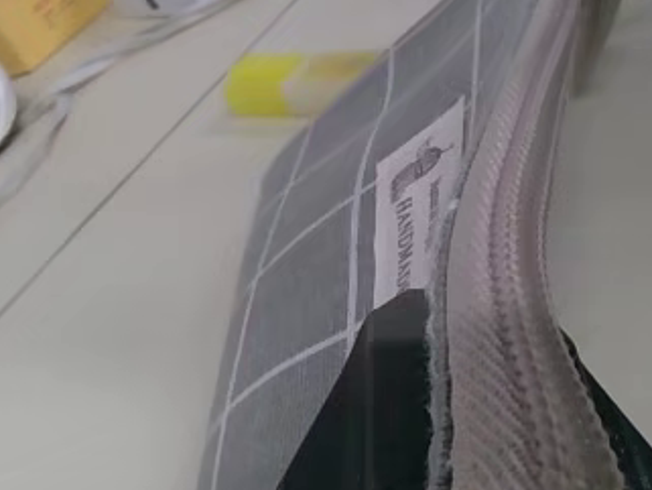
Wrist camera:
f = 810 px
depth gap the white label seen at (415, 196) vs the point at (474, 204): 2.4 inches
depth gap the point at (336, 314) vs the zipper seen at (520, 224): 2.5 inches
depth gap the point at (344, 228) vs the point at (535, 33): 1.9 inches
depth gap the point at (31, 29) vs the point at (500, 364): 17.2 inches
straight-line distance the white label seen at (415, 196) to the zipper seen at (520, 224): 2.6 inches
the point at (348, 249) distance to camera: 6.0 inches
